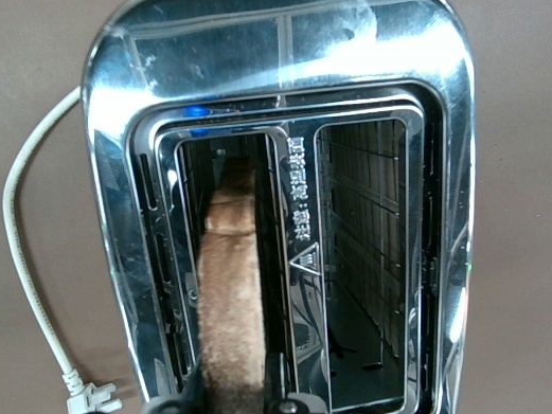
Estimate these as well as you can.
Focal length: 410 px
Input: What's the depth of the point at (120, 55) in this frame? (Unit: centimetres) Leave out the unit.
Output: 14.0
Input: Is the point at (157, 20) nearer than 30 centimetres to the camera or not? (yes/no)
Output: Yes.
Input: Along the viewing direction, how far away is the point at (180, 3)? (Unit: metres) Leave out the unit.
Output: 0.138
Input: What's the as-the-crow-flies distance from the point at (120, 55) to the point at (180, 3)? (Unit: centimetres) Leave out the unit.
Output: 2.7
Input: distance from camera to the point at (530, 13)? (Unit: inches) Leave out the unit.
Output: 13.5
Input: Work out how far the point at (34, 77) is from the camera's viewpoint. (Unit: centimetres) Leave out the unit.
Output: 29.9
